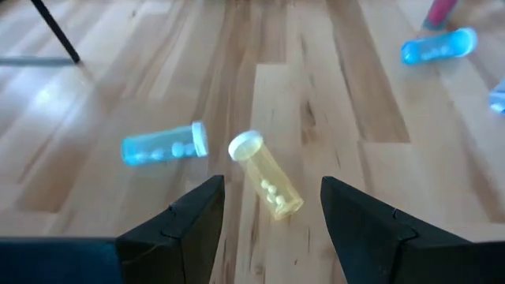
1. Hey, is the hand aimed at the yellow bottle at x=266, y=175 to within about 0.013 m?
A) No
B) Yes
A
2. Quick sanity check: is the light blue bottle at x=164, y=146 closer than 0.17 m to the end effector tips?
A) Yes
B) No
A
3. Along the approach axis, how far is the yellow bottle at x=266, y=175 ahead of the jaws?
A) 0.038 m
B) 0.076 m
B
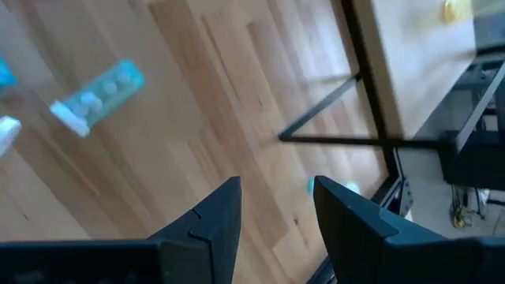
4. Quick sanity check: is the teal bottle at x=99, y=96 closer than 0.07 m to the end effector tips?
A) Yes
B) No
B
